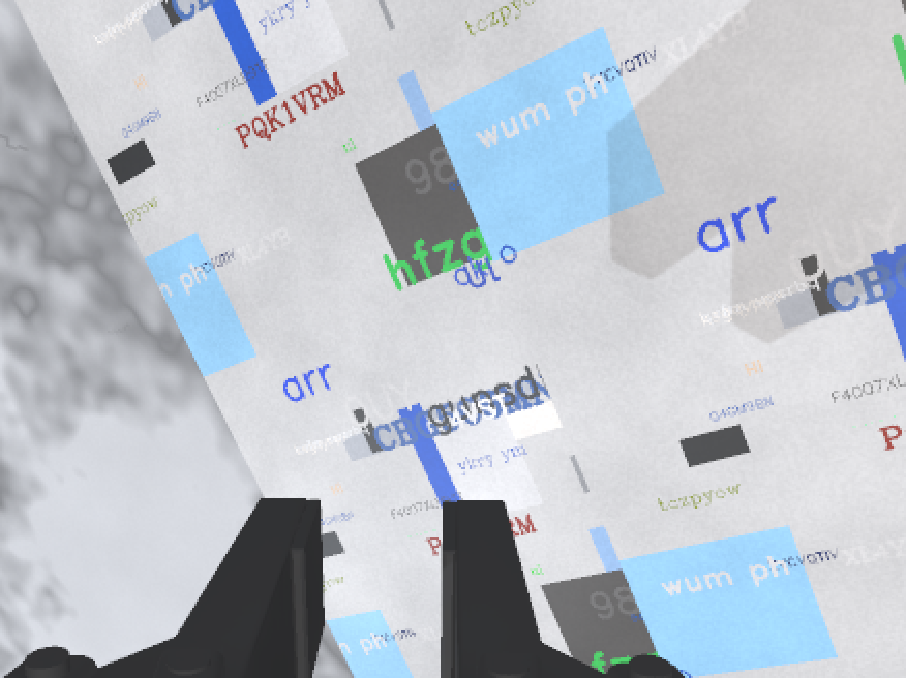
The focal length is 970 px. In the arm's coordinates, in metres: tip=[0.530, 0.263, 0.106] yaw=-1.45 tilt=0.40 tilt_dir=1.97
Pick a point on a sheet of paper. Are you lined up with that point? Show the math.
Sheet of paper: pixel (658, 333)
Where the gripper would land: (497, 433)
Offset right in the image ≈ 0.031 m
Offset up in the image ≈ 0.026 m
Image right, in the arm's axes = (cos(yaw), sin(yaw)) = (cos(-1.45), sin(-1.45)) = (0.121, -0.993)
Image up, in the arm's axes = (-sin(yaw), cos(yaw)) = (0.993, 0.121)
Move = offset right × image right + offset up × image up = 0.031 × (0.121, -0.993) + 0.026 × (0.993, 0.121) = (0.030, -0.028) m
Goal = tip + move = (0.530, 0.263) + (0.030, -0.028) = (0.560, 0.235) m
Length of the move = √(0.030² + (-0.028)²) = 0.041 m
Lined up (within 0.02 m)? 0.041 ≥ 0.02, so no
